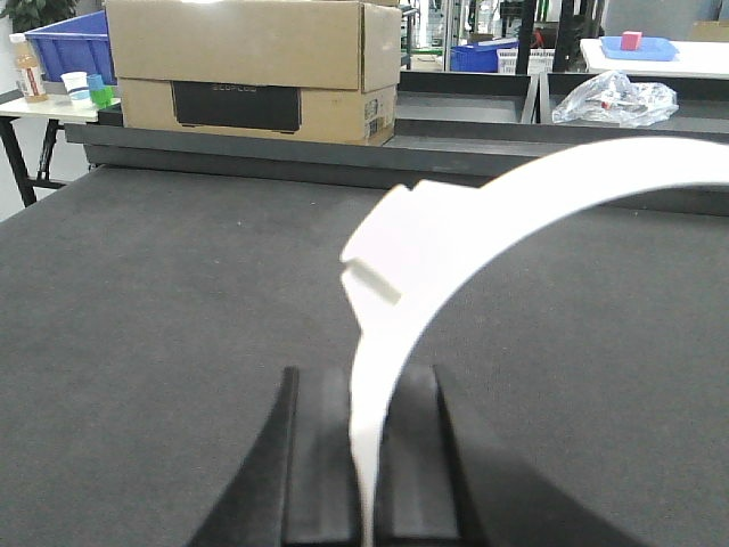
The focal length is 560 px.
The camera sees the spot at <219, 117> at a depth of thirty-nine inches.
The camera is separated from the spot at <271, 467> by three inches.
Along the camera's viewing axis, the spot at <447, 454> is three inches out.
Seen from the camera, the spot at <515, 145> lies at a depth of forty-three inches.
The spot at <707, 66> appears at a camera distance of sixty-nine inches.
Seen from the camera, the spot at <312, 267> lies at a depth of twenty-nine inches.
